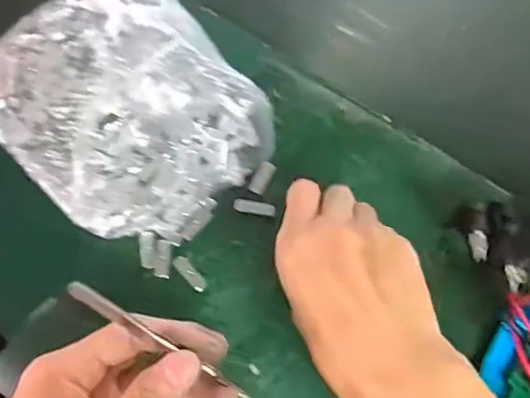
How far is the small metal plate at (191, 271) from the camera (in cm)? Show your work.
Opposite edges: (175, 257), (203, 290)
True size ≈ 2.9 cm
Apparent size = √((203 − 175)² + (290 − 257)²) = 43 px
Focal length ≈ 570 px
Distance = focal length × true size ÷ apparent size = 570 × 2.9 ÷ 43 = 38.4 cm
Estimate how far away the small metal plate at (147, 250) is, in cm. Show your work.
Opposite edges: (147, 231), (147, 269)
True size ≈ 2.4 cm
Apparent size = 269 − 231 = 38 px
Distance = focal length × true size ÷ apparent size = 570 × 2.4 ÷ 38 = 36.0 cm
